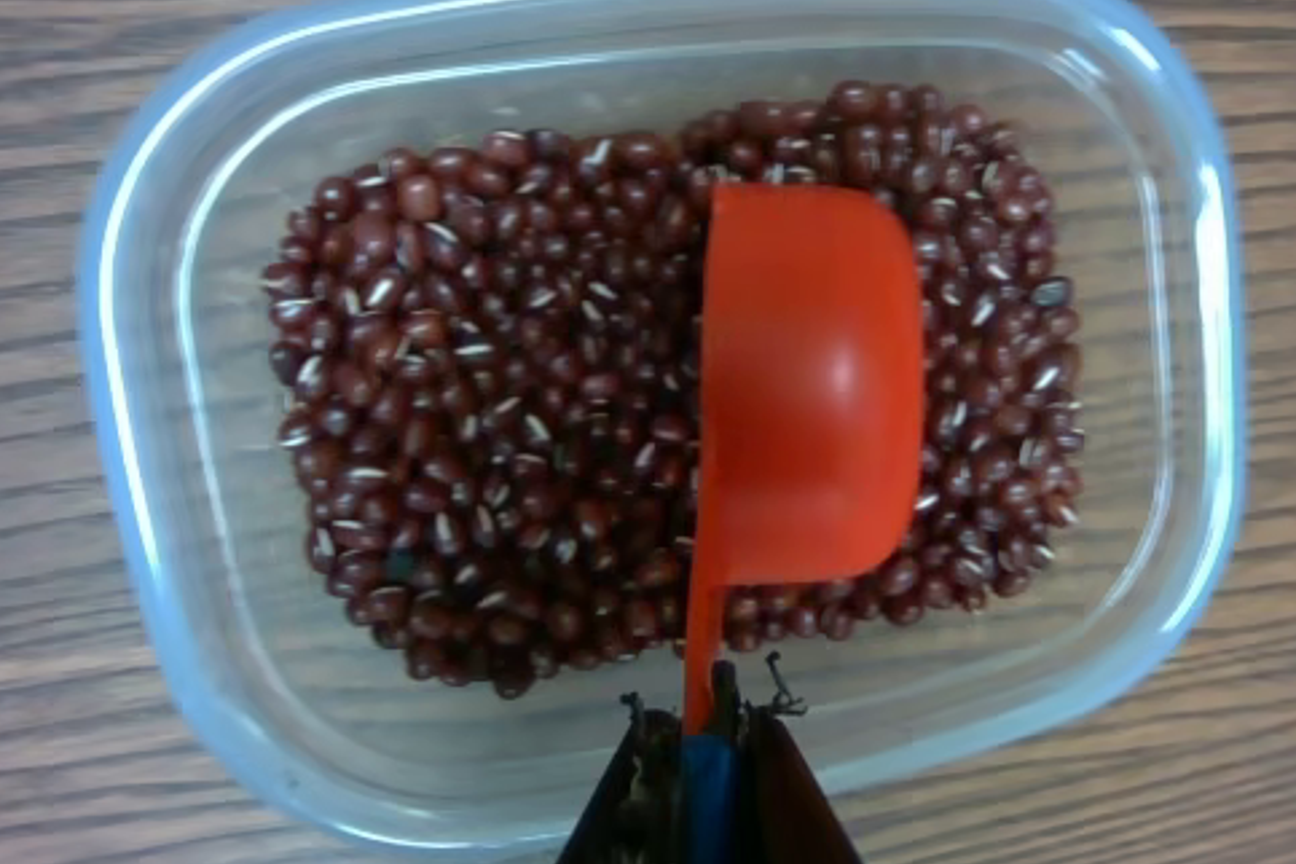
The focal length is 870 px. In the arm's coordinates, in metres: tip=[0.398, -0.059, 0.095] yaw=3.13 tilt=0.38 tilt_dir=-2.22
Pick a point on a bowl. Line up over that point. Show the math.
Bowl: at (607, 46)
Going straight down, the gripper lands at: (655, 596)
Offset right in the picture ≈ -0.004 m
Offset up in the picture ≈ 0.103 m
Picture right, in the arm's axes = (cos(yaw), sin(yaw)) = (cos(3.13), sin(3.13)) = (-1.000, 0.012)
Picture up, in the arm's axes = (-sin(yaw), cos(yaw)) = (-0.012, -1.000)
Move = offset right · picture right + offset up · picture up = -0.004 · (-1.000, 0.012) + 0.103 · (-0.012, -1.000) = (0.003, -0.103) m
Target = tip + move = (0.398, -0.059) + (0.003, -0.103) = (0.401, -0.162) m
Length of the move = √(0.003² + (-0.103)²) = 0.103 m
Lined up already (within 0.02 m)? 0.103 ≥ 0.02, so no
